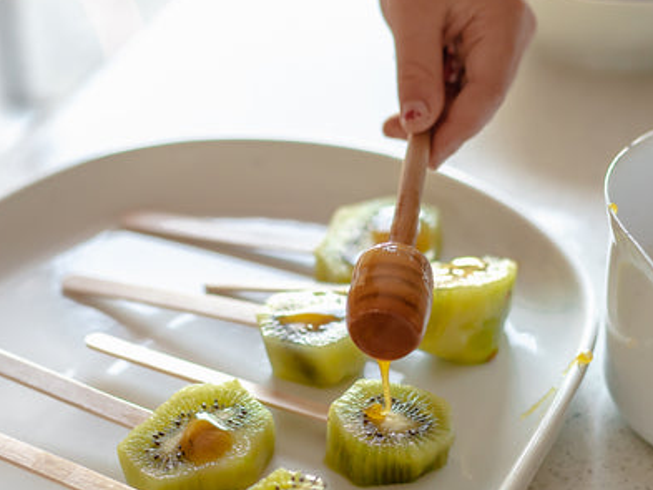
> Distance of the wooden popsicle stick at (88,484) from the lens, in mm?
529mm
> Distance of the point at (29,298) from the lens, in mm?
640mm
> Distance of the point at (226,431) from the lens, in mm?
541mm
